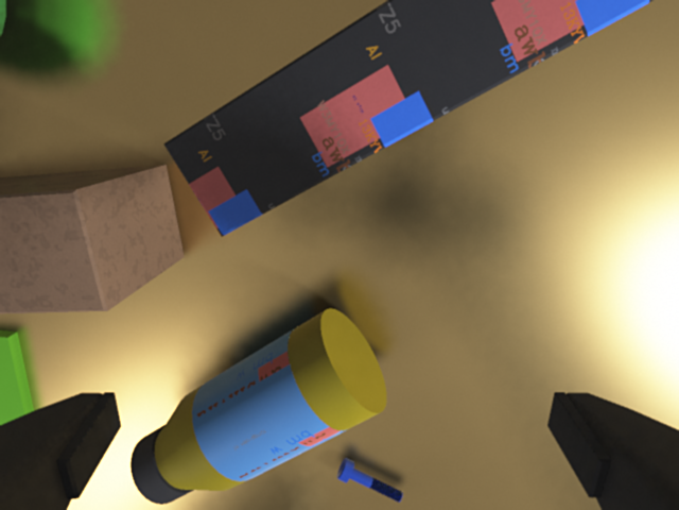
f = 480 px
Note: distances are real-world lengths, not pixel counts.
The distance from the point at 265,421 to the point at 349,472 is 6 cm.
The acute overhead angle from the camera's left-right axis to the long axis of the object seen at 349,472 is 25°.
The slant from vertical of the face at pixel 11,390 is 90°.
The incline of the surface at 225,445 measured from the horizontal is 10°.
